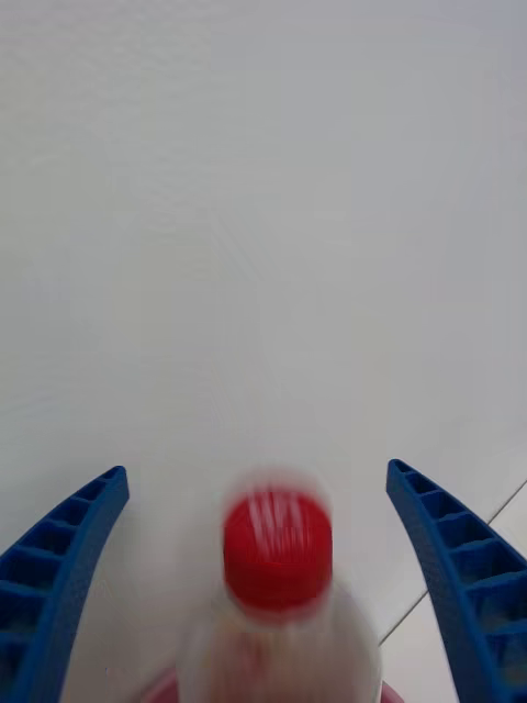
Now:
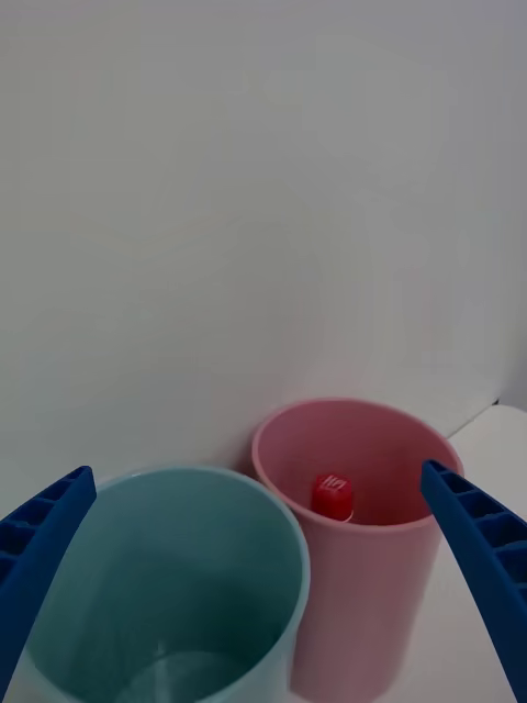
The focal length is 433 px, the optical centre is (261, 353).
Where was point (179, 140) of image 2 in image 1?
out of view
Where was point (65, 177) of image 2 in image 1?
out of view
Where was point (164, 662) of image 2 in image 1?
out of view
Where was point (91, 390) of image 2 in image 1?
out of view
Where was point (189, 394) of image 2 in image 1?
out of view
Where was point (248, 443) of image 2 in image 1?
out of view
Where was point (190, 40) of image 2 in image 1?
out of view
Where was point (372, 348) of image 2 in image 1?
[340, 507]
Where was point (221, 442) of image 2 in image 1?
out of view
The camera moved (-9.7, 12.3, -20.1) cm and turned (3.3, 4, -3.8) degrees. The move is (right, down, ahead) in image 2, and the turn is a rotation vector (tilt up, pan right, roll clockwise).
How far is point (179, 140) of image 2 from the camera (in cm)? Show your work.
Same point in image 1: out of view, so can't triangulate
Depth ≈ 25.8 cm
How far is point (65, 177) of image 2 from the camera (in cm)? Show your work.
Same point in image 1: out of view, so can't triangulate
Depth ≈ 22.4 cm
